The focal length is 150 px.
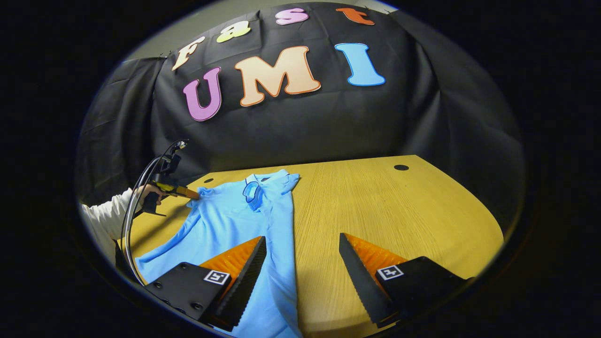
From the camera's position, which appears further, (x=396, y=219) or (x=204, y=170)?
(x=204, y=170)

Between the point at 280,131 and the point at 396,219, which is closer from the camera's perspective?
the point at 396,219

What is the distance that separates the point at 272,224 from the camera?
0.934ft

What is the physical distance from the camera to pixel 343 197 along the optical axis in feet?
1.151

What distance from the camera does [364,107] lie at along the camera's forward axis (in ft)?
1.707

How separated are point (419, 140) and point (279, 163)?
2.293 ft

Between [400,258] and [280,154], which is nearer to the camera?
[400,258]

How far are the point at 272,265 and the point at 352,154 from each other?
1.851 ft

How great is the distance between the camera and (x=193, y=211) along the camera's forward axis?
0.359 m

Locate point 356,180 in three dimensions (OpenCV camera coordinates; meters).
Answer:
(0.164, 0.027, 0.424)

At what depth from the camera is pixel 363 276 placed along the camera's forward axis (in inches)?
2.79

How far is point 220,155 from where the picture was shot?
700mm

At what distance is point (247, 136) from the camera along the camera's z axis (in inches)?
25.48

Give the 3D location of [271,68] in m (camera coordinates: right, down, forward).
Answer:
(-0.131, -0.519, 0.497)

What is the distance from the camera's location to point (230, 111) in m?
0.598

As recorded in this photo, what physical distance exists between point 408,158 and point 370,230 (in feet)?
1.579

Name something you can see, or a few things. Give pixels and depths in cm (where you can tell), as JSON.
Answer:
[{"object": "wooden tabletop", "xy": [399, 211], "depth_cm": 25.5}, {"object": "pale sleeve cuff", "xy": [108, 218]}]

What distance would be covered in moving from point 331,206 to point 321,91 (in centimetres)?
49.9
